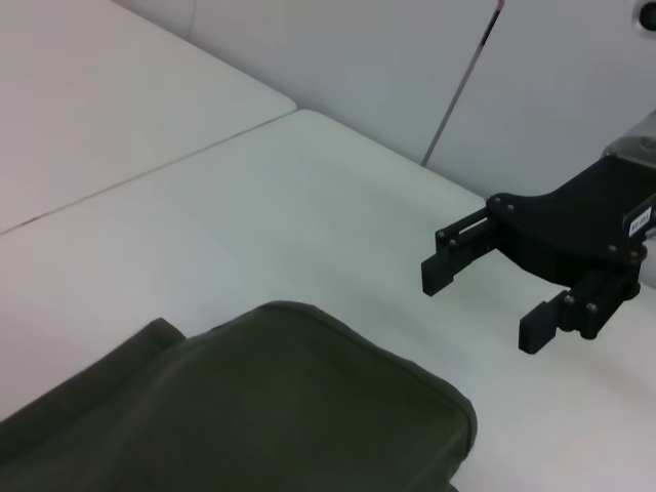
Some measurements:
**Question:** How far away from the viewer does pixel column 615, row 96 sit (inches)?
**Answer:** 26.7

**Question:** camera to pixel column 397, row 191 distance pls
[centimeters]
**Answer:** 72.6

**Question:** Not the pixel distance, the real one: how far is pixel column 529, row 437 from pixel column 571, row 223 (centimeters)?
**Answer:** 18.2

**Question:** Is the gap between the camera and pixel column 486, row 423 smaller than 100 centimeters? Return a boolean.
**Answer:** true

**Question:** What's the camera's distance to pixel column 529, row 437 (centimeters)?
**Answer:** 45.6

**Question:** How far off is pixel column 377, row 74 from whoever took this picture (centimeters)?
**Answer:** 80.7

